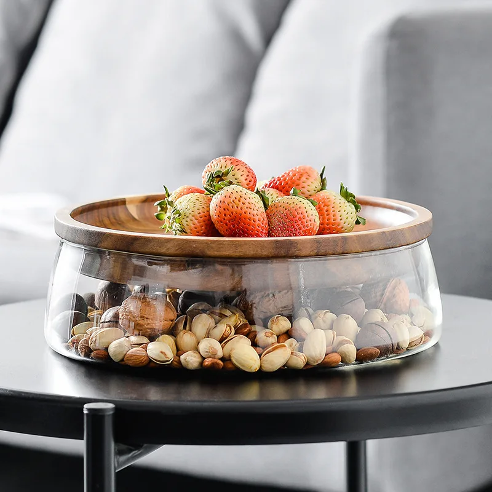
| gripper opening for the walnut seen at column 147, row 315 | 1.4 inches. |
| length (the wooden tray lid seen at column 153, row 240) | 9.5 inches. |
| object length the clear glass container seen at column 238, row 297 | 9.7 inches. |
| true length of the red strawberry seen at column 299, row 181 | 1.8 inches. |
